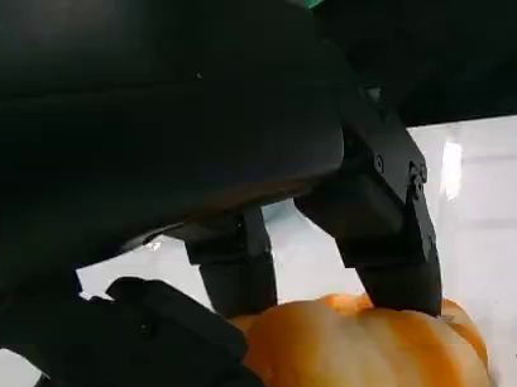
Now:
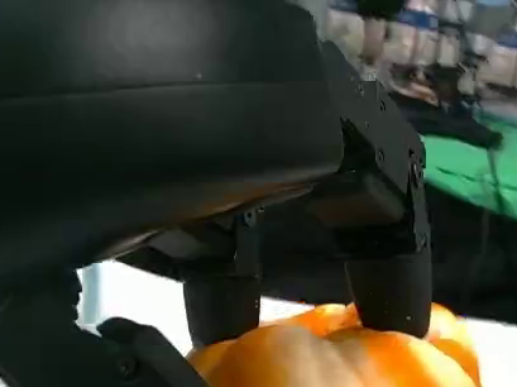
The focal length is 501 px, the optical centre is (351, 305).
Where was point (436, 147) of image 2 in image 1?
out of view
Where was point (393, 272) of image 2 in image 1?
moved
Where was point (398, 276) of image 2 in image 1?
moved
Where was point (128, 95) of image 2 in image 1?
on the gripper
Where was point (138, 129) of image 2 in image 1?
on the gripper
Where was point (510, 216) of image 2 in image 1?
out of view
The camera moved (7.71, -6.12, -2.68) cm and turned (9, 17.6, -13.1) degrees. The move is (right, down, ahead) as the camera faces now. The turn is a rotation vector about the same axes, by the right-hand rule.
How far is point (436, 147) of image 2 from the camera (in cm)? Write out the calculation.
Match in image 1: out of view, so can't triangulate
Depth by eye ≈ 75.8 cm
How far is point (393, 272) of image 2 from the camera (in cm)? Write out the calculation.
Match in image 1: it moved, so can't triangulate
Depth by eye ≈ 14.0 cm
